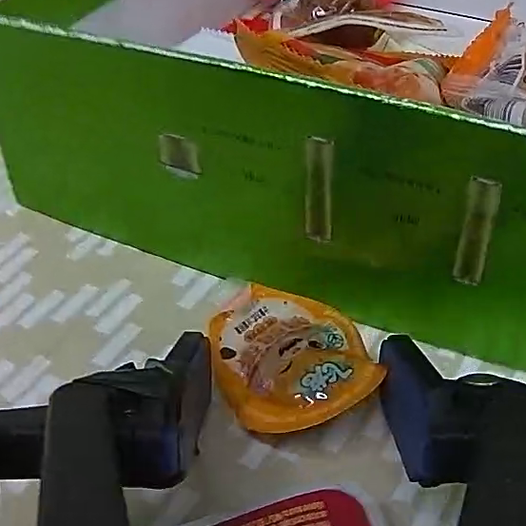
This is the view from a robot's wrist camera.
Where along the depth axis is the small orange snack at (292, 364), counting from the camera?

~13.6 centimetres

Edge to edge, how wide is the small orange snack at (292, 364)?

~3.1 centimetres

